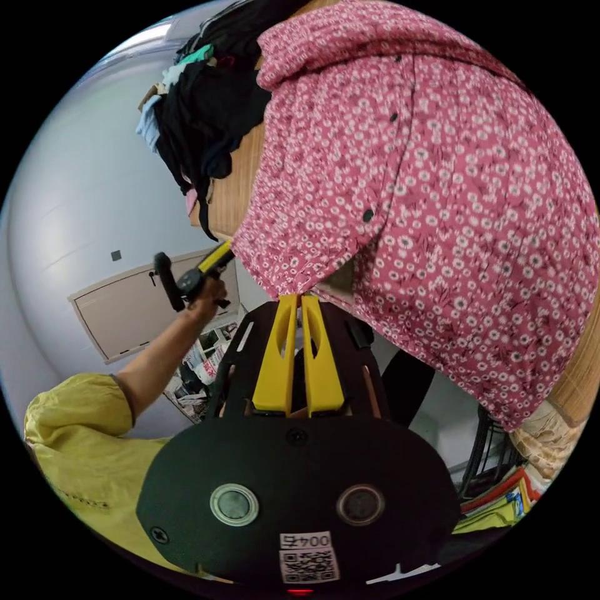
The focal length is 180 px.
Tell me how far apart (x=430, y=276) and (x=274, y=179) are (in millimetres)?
278

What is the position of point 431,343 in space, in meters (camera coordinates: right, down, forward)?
(0.151, 0.044, 0.168)

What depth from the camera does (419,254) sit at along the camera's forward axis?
14.2cm

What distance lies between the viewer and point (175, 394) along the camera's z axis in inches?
56.32

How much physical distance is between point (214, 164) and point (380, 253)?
1.898 ft

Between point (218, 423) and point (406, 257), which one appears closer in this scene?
point (218, 423)

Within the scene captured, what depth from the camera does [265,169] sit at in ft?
0.848

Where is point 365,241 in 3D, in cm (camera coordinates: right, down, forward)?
(7.0, -6.9, 17.6)

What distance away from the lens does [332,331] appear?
0.091 metres

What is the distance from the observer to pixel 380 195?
0.498 feet

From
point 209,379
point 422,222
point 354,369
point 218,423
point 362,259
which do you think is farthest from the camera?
point 209,379

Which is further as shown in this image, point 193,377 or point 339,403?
point 193,377

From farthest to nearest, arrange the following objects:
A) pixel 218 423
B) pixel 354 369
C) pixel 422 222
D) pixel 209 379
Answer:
pixel 209 379 → pixel 422 222 → pixel 354 369 → pixel 218 423

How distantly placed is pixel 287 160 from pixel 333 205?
0.400 feet

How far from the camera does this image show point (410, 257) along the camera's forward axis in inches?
5.91

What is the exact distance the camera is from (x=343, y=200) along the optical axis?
18.6cm

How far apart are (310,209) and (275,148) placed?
5.73 inches

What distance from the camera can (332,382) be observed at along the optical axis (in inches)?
2.67

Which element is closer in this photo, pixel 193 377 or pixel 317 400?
pixel 317 400

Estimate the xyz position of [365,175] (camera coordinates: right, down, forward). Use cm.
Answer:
(7.0, -14.1, 15.4)

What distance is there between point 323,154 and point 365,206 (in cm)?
9.7

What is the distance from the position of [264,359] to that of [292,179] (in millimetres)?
266

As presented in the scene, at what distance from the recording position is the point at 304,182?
0.709 ft
